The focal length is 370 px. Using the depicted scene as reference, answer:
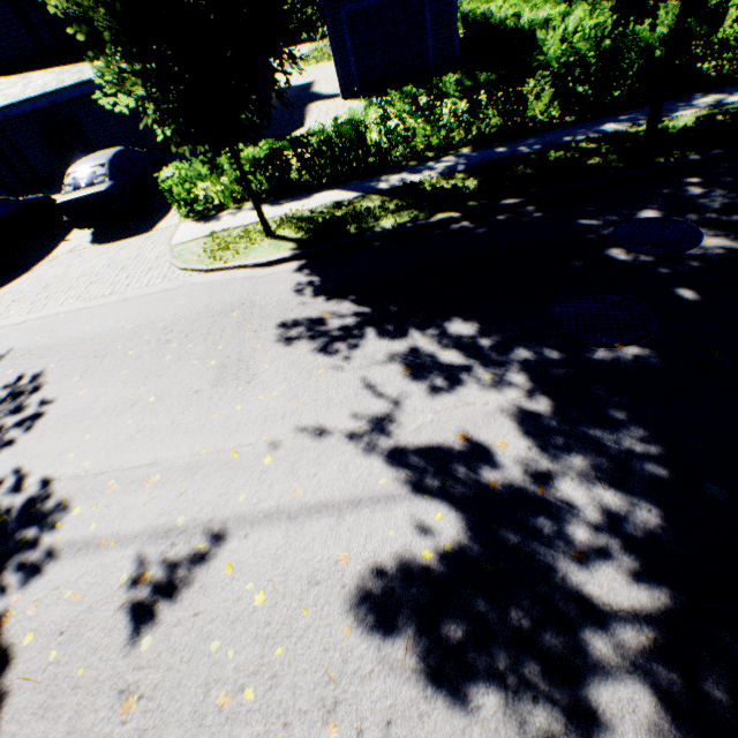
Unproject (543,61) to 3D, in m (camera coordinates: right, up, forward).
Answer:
(4.18, 7.35, 8.83)

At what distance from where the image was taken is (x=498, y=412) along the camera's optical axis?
406cm

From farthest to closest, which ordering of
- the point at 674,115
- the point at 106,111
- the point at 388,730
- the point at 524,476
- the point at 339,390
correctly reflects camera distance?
1. the point at 106,111
2. the point at 674,115
3. the point at 339,390
4. the point at 524,476
5. the point at 388,730

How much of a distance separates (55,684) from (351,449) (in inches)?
128

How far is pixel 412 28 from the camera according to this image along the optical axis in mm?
15211

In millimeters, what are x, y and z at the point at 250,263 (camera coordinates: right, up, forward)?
(-2437, 2176, 7609)

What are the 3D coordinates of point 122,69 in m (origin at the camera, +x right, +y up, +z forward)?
(-3.83, 4.66, 5.74)

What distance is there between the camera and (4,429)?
5.75 metres

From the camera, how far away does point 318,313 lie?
20.0 feet

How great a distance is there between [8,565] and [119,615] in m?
1.76

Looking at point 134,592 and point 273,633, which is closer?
point 273,633

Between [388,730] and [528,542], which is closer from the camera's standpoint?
[388,730]

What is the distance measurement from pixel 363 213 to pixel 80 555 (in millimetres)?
7391

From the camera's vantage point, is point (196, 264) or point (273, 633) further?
point (196, 264)

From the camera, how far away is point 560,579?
291cm

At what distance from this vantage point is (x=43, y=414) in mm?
5793

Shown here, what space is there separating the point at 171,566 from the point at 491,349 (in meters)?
4.30

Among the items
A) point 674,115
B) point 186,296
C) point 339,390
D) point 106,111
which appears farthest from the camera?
point 106,111

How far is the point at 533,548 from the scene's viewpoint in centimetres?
310

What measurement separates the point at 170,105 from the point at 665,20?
35.2ft

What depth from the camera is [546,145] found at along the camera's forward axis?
8.30m

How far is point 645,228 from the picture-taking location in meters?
5.75

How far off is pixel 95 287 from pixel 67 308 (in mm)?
760
